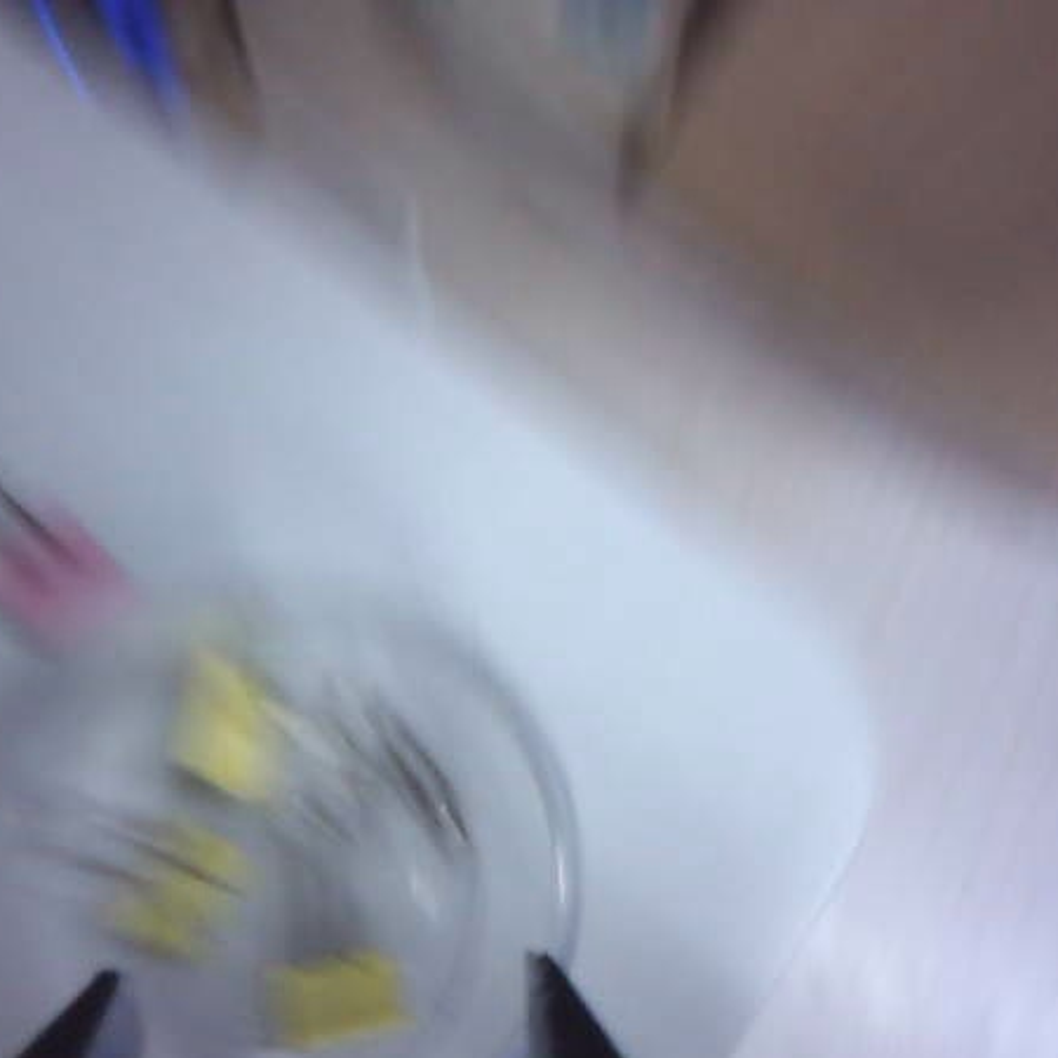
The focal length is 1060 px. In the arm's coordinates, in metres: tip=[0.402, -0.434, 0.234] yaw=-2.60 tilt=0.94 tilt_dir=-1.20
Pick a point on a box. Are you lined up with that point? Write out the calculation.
Box: at (487, 779)
Where the gripper would land if lowered straight down: (225, 1020)
Gap right in the image ≈ 0.058 m
Gap up in the image ≈ 0.056 m
Image right, in the arm's axes = (cos(yaw), sin(yaw)) = (cos(-2.60), sin(-2.60)) = (-0.857, -0.516)
Image up, in the arm's axes = (-sin(yaw), cos(yaw)) = (0.516, -0.857)
Move = gap right · image right + gap up · image up = 0.058 · (-0.857, -0.516) + 0.056 · (0.516, -0.857) = (-0.021, -0.078) m
Target = tip + move = (0.402, -0.434) + (-0.021, -0.078) = (0.381, -0.512) m
Distance to move = √((-0.021)² + (-0.078)²) = 0.081 m
Lined up (within 0.02 m)? 0.081 ≥ 0.02, so no
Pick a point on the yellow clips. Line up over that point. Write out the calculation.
Yellow clips: at (335, 1000)
Where the gripper would land if lowered straight down: (225, 1020)
Gap right in the image ≈ 0.023 m
Gap up in the image ≈ 0.005 m
Image right, in the arm's axes = (cos(yaw), sin(yaw)) = (cos(-2.60), sin(-2.60)) = (-0.857, -0.516)
Image up, in the arm's axes = (-sin(yaw), cos(yaw)) = (0.516, -0.857)
Move = gap right · image right + gap up · image up = 0.023 · (-0.857, -0.516) + 0.005 · (0.516, -0.857) = (-0.017, -0.016) m
Target = tip + move = (0.402, -0.434) + (-0.017, -0.016) = (0.385, -0.450) m
Distance to move = √((-0.017)² + (-0.016)²) = 0.023 m
Lined up before moving (within 0.02 m)? 0.023 ≥ 0.02, so no
